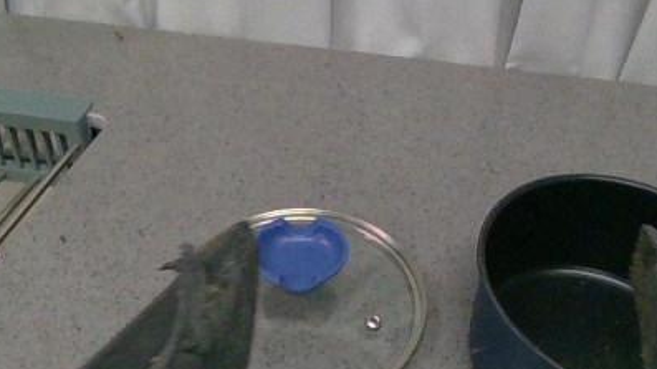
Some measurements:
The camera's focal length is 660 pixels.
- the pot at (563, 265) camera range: 0.471 m
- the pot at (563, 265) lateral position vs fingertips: Right: 0.124 m
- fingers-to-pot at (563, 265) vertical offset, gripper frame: Down: 0.254 m
